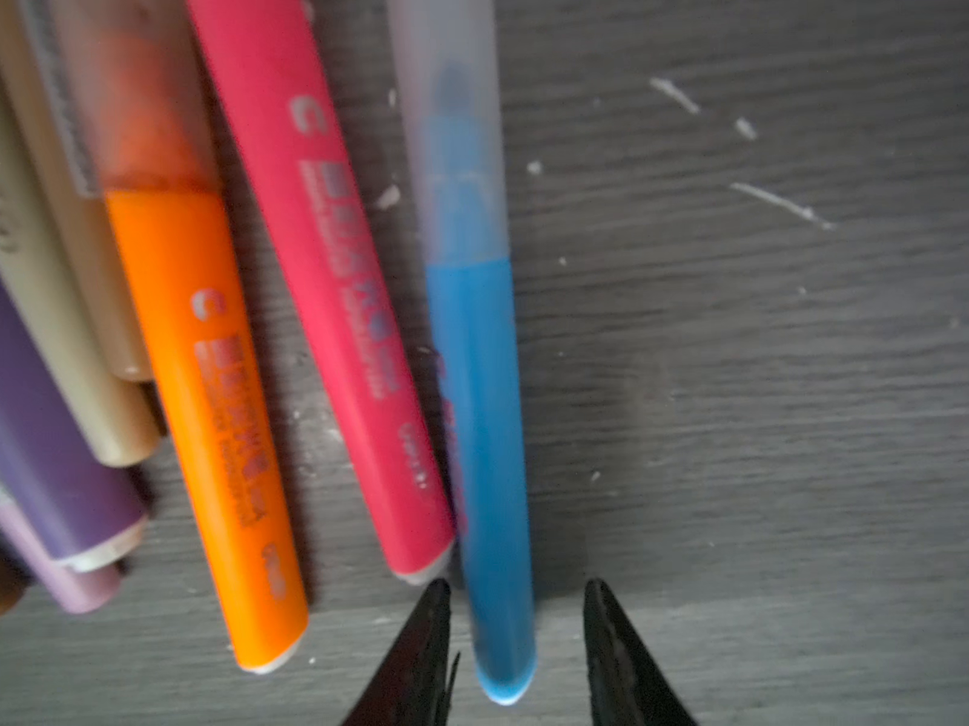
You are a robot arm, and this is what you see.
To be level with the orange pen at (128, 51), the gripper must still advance 0.3 inches.
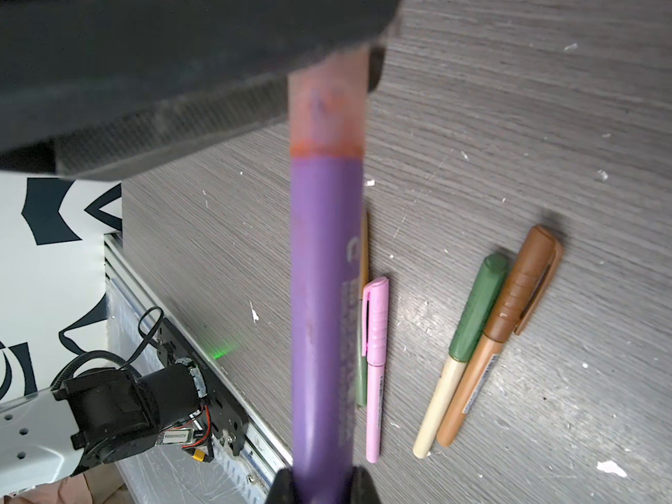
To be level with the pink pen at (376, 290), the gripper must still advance 5.5 inches.
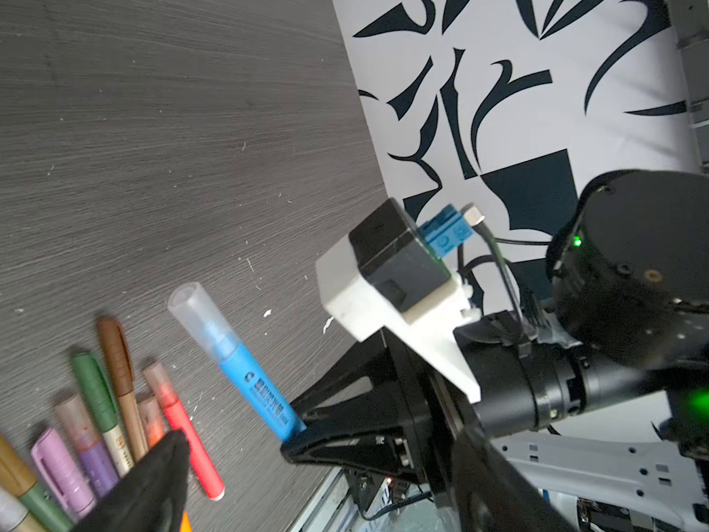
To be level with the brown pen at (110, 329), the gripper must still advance 6.1 inches.
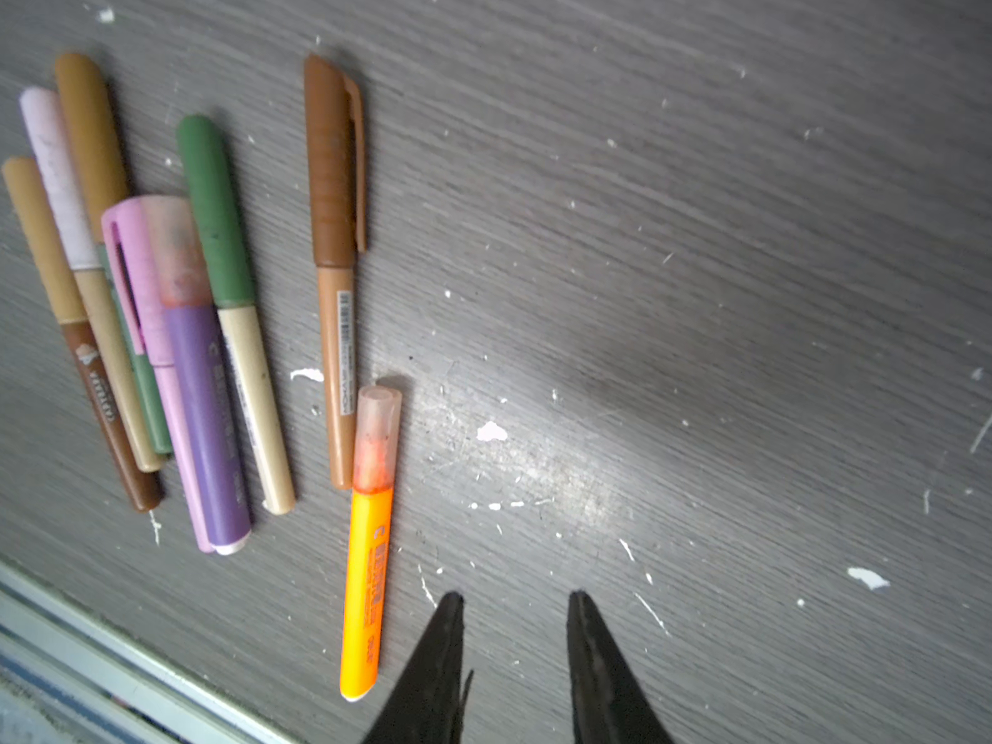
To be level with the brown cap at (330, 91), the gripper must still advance 3.4 inches.
